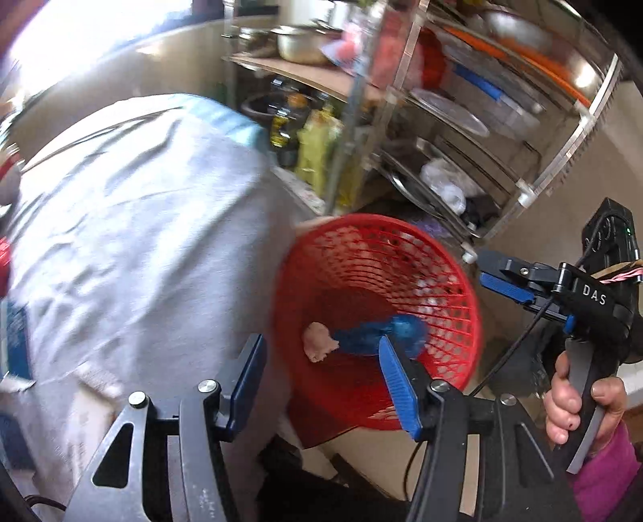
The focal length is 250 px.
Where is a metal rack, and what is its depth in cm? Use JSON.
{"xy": [484, 152], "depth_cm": 30.5}
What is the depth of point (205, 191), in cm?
20.3
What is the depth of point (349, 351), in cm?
31.2
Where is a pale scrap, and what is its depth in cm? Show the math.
Location: (318, 342)
Endpoints: (306, 328), (327, 355)
Span in the image = √((327 − 306)² + (355 − 328)²) = 34 px
True span ≈ 4.4 cm
Depth = focal length × true span ÷ span in the image = 250 × 4.4 ÷ 34 = 32.4 cm
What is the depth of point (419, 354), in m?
0.307
